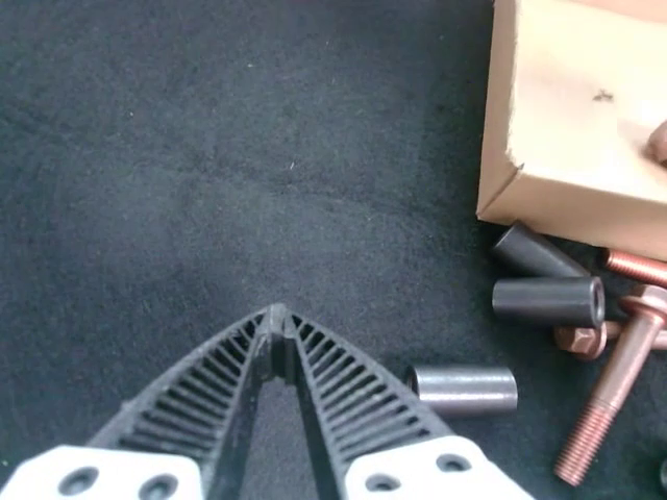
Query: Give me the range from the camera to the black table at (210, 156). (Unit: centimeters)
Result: About 22.9 centimeters.
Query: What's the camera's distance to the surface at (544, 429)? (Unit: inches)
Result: About 7.2 inches.
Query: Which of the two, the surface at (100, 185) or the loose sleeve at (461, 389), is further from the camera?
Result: The surface at (100, 185).
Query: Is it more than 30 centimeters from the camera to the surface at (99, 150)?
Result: Nope.
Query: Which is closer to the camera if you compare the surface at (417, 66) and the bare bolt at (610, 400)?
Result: The bare bolt at (610, 400).
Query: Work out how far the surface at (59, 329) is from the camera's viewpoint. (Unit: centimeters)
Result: About 19.2 centimeters.
